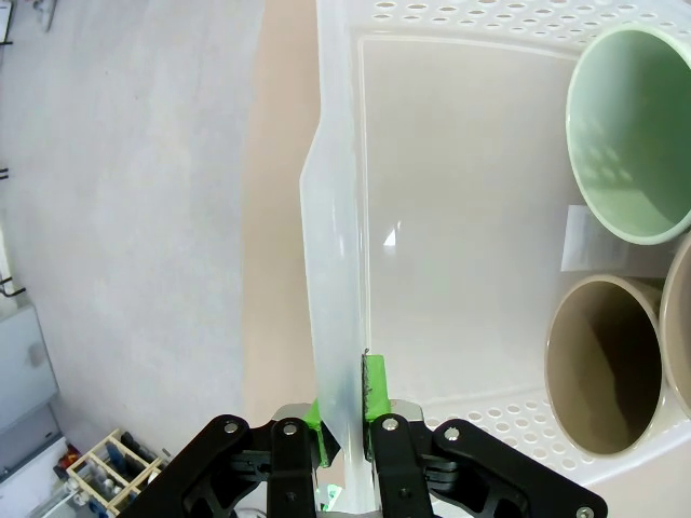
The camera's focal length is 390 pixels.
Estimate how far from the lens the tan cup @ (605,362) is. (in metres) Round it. Roughly 0.18 m.
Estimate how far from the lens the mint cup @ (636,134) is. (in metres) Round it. Roughly 0.16 m.
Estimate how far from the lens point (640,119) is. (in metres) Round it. Roughly 0.16 m.
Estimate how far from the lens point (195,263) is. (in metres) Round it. Roughly 1.60 m.
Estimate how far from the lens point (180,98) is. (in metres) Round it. Roughly 1.36 m.
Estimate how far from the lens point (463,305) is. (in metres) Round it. Roughly 0.25 m.
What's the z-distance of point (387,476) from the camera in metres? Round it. Roughly 0.08 m.
